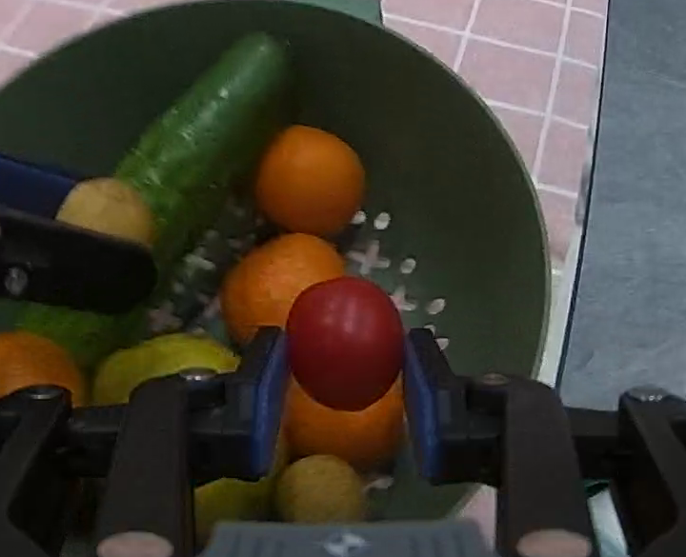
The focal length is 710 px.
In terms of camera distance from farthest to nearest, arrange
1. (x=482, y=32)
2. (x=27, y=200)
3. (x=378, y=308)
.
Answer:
1. (x=482, y=32)
2. (x=27, y=200)
3. (x=378, y=308)

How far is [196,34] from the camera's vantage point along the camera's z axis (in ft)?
0.79

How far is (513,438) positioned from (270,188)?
173 mm

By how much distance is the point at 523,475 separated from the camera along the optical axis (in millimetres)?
76

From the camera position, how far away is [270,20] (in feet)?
0.77

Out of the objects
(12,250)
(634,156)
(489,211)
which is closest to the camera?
(12,250)

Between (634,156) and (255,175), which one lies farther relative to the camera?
(634,156)

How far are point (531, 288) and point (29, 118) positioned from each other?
0.18 metres

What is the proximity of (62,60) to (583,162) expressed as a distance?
8.58 inches

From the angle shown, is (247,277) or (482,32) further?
(482,32)

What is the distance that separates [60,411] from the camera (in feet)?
0.30

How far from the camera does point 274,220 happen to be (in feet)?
0.83

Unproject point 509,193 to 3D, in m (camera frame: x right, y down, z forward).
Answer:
(0.050, -0.025, 0.209)

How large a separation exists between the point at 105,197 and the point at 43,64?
0.307ft

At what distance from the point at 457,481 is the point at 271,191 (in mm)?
160

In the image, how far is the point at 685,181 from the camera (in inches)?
30.70

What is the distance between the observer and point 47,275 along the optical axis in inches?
5.09

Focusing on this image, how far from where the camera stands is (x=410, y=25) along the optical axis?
0.34m

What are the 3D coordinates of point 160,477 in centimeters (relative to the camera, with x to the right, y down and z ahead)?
(-2.0, 2.2, 7.5)

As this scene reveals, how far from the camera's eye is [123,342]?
0.23 m

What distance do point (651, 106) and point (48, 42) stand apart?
2.446 ft

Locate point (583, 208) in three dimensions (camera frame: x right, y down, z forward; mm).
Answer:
(102, -28, 290)

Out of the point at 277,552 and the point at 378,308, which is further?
the point at 378,308
